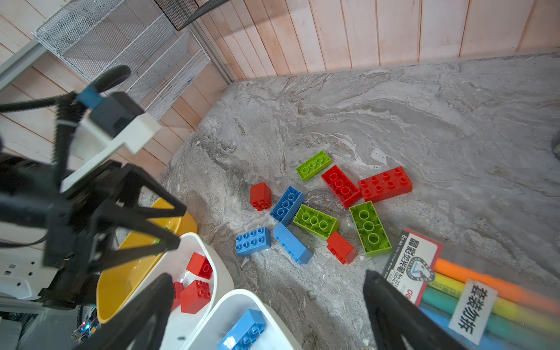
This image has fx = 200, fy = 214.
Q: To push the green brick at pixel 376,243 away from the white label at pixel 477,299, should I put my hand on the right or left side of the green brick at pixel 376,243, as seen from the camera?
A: right
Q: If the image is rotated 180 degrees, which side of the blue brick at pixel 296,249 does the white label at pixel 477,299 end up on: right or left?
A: left
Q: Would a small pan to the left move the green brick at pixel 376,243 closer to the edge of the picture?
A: yes
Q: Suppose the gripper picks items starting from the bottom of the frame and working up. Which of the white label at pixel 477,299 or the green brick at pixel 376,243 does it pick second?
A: the green brick
